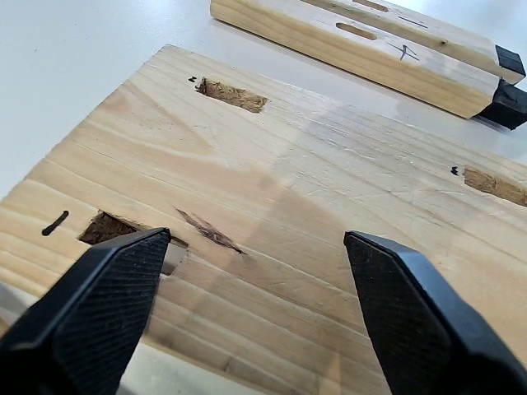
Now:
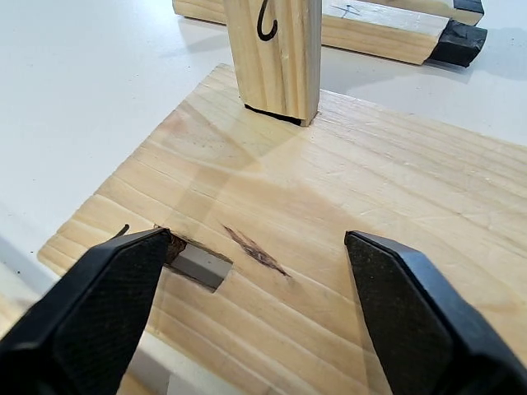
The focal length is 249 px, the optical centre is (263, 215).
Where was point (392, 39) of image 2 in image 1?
[447, 90]
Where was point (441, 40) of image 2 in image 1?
[495, 101]
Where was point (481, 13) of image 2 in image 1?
[522, 75]
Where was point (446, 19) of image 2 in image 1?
[496, 77]
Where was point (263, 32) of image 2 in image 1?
moved
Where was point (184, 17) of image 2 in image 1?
[220, 22]
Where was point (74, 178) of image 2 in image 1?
hidden
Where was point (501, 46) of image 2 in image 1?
out of view
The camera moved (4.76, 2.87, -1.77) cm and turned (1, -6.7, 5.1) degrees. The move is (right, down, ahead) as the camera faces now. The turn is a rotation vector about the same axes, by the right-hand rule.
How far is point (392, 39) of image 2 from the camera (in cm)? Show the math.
In image 1: (447, 90)
Lens distortion: small
With the camera's turn undone = (447, 90) rotated by (-1, 6.7, -5.1) degrees = (481, 65)
Disparity in x = 481 - 392 = 89 px
Pixels from centre = 481 - 263 = 218 px
Depth = (focal length * move right - pixels from centre * move ahead) / disparity = (249 * 4.76 - 218 * (-1.77)) / 89 = (1185.24 - (-385.86)) / 89 = 1571.1 / 89 = 17.7 cm
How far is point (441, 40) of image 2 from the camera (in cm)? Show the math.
In image 1: (495, 101)
Lens distortion: small
With the camera's turn undone = (495, 101) rotated by (-1, 6.7, -5.1) degrees = (541, 68)
Disparity in x = 541 - 441 = 100 px
Pixels from centre = 541 - 263 = 278 px
Depth = (focal length * move right - pixels from centre * move ahead) / disparity = (249 * 4.76 - 278 * (-1.77)) / 100 = (1185.24 - (-492.06)) / 100 = 1677.3 / 100 = 16.8 cm
